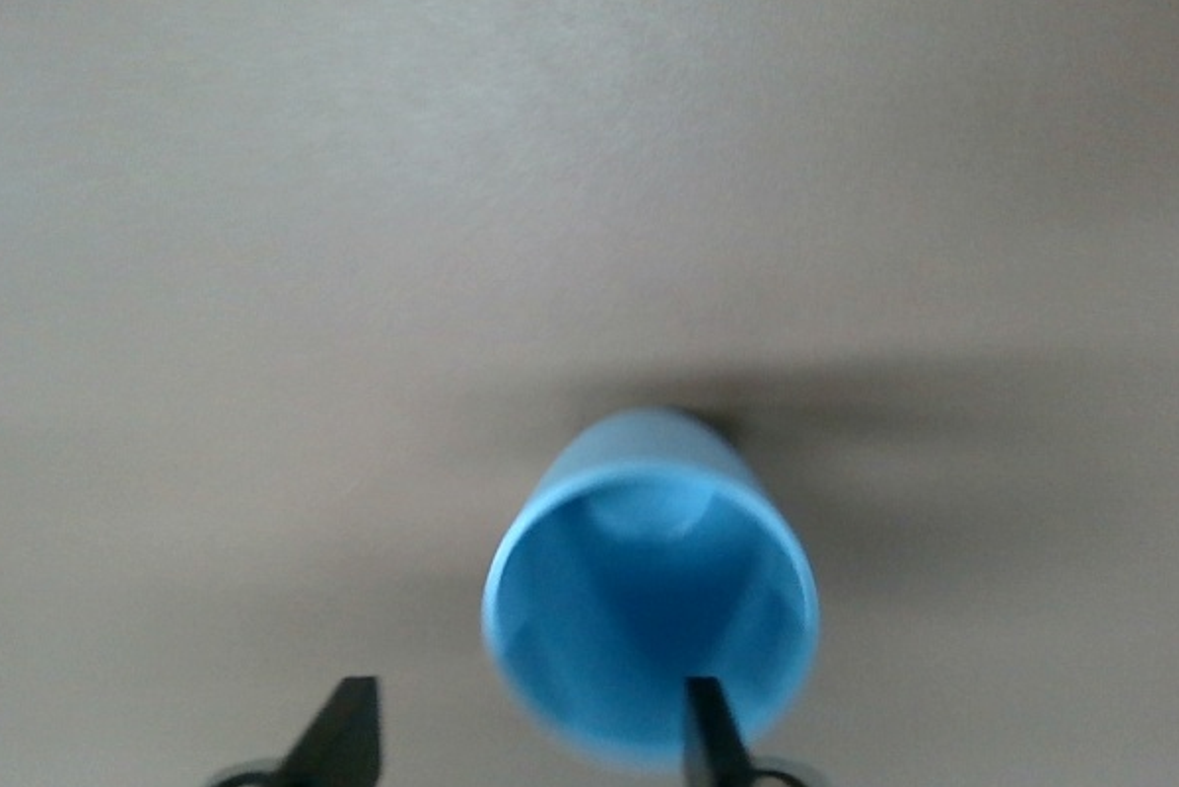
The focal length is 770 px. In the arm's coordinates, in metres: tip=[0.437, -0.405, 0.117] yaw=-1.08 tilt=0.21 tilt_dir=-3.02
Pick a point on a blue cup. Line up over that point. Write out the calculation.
Blue cup: pixel (647, 571)
Where the gripper would land: (563, 554)
Gap right in the image: about 0.026 m
Gap up in the image: about -0.016 m
Image right, in the arm's axes = (cos(yaw), sin(yaw)) = (cos(-1.08), sin(-1.08)) = (0.471, -0.882)
Image up, in the arm's axes = (-sin(yaw), cos(yaw)) = (0.882, 0.471)
Move = gap right * image right + gap up * image up = 0.026 * (0.471, -0.882) + (-0.016) * (0.882, 0.471) = (-0.002, -0.030) m
Goal = tip + move = (0.437, -0.405) + (-0.002, -0.030) = (0.435, -0.435) m
Distance to move = sqrt((-0.002)^2 + (-0.030)^2) = 0.030 m
Lined up already (within 0.02 m)? 0.030 >= 0.02, so no
